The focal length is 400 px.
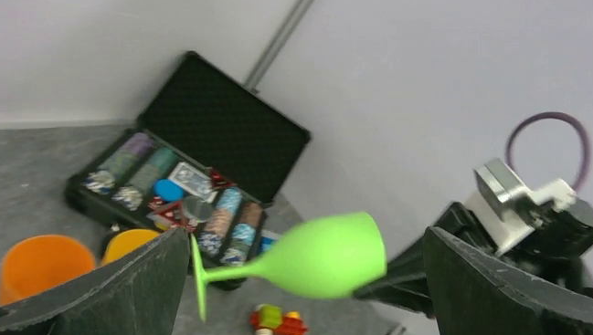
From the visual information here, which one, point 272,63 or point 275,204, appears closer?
point 275,204

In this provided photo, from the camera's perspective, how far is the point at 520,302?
0.08 m

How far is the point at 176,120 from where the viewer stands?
839mm

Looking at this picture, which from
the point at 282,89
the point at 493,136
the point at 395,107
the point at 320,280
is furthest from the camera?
the point at 282,89

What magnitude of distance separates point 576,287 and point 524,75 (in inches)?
18.67

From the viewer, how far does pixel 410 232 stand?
88.6 cm

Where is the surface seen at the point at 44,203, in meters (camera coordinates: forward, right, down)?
(0.638, -0.400, 0.057)

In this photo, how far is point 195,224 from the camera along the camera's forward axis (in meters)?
0.71

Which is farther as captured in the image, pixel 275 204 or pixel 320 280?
pixel 275 204

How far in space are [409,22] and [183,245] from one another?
32.23 inches

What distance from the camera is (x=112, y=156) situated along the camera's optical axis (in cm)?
70.1

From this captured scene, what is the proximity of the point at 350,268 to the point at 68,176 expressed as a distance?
0.57 metres

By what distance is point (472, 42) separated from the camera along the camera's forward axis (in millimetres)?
768

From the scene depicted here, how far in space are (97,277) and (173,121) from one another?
0.78m

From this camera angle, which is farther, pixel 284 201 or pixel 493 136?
pixel 284 201

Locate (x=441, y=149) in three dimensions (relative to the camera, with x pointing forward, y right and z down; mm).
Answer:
(826, 308, -38)

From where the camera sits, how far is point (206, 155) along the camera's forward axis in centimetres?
84.7

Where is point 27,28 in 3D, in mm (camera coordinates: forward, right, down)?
(629, -411, -212)

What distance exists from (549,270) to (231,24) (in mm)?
777

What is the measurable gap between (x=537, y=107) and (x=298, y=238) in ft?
1.96

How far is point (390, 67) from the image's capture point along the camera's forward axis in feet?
2.86

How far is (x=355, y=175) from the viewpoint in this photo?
949mm

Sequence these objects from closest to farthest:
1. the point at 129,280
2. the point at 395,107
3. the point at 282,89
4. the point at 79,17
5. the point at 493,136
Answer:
the point at 129,280
the point at 79,17
the point at 493,136
the point at 395,107
the point at 282,89
